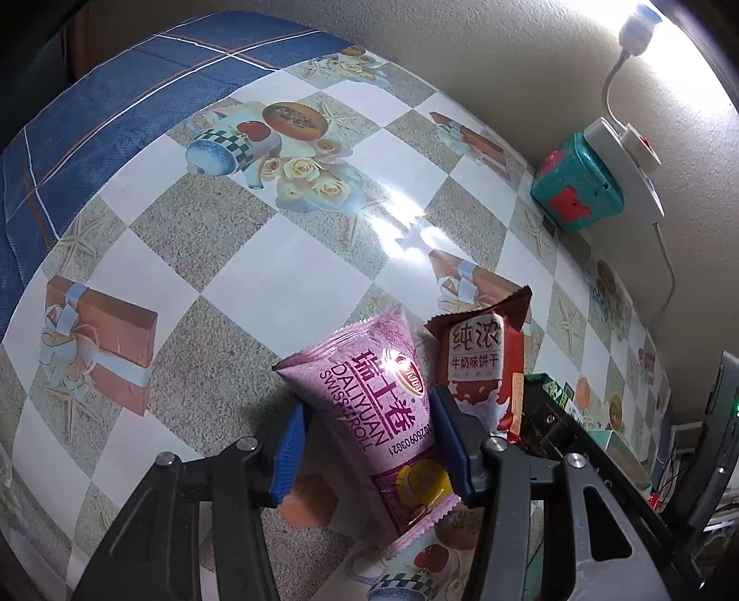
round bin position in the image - no round bin in view
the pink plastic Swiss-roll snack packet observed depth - 96 millimeters
